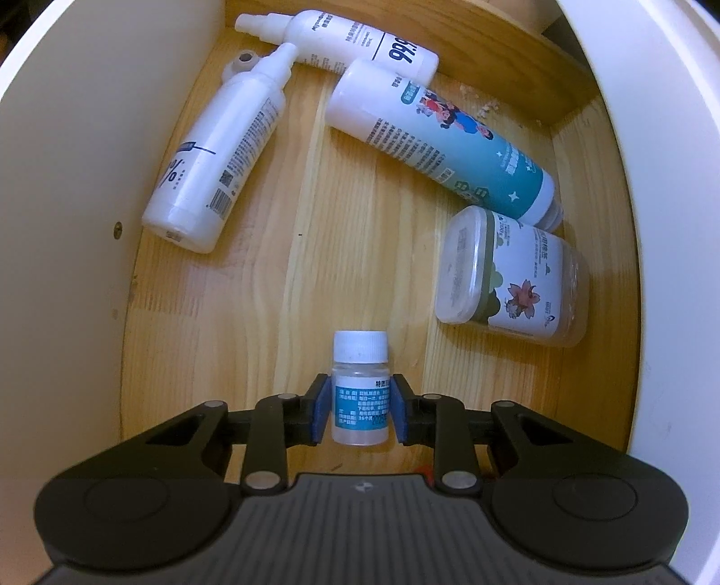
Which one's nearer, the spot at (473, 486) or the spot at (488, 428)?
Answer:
The spot at (473, 486)
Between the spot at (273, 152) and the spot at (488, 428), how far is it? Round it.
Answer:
16 centimeters
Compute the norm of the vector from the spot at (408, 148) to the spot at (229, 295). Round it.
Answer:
11 centimeters
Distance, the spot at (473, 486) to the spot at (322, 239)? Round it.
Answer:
13 centimeters
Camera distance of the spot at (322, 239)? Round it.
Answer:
16 centimeters
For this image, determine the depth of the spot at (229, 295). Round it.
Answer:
15 centimeters
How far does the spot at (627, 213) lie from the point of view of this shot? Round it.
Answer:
13 centimeters
